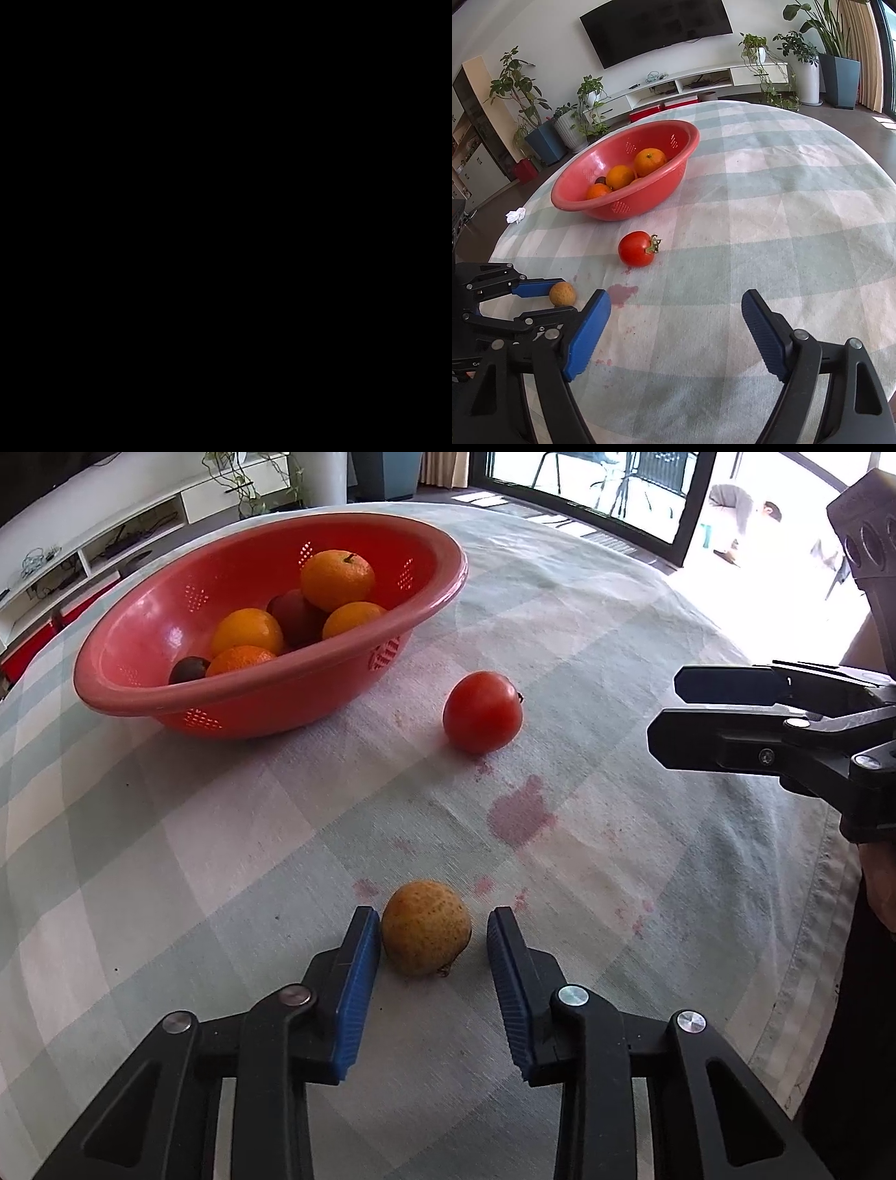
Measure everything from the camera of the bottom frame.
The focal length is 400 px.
Operator: Give the 3D distance separating the dark pink stain at x=522, y=812 and the small brown-yellow fruit at x=425, y=934. (in mm) A rough figure will do. Just the number.
Robot: 68
Operator: Distance of the dark pink stain at x=522, y=812 from the lens? (in mm) A rough figure will do. Just the number.
Robot: 152
Operator: From the camera's point of view, is the small brown-yellow fruit at x=425, y=934 or the checked tablecloth at x=607, y=617 farther away?
Robot: checked tablecloth
Operator: From this vantage point, how far off is the red bowl at x=238, y=708? (in mm) A rough figure will do. Just the number.
Robot: 124
Operator: From where this photo was taken, how far away is the spot at x=354, y=980? (in mm) A rough figure will do. Just the number.
Robot: 83
